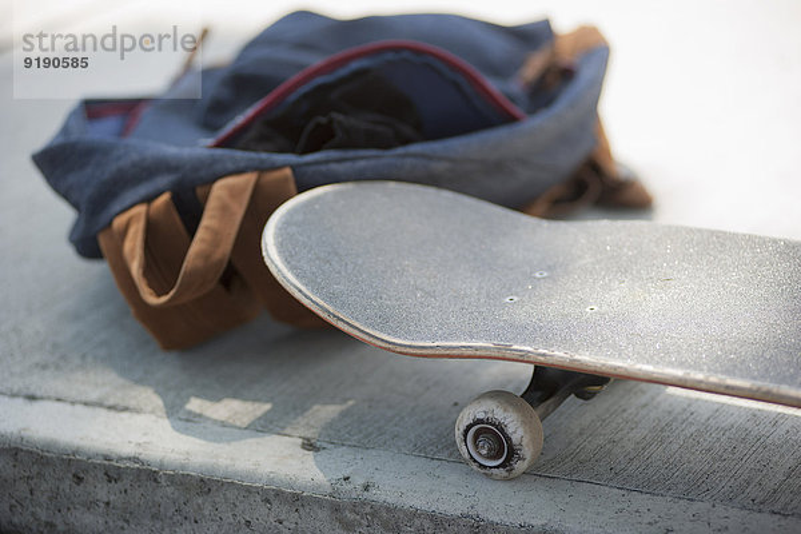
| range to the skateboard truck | 83 cm |
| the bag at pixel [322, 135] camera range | 105 cm |
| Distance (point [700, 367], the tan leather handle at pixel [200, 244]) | 37 cm |
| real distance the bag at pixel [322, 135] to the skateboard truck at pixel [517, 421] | 32 cm |
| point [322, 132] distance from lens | 105 cm |
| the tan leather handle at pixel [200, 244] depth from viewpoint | 96 cm |
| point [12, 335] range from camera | 108 cm |
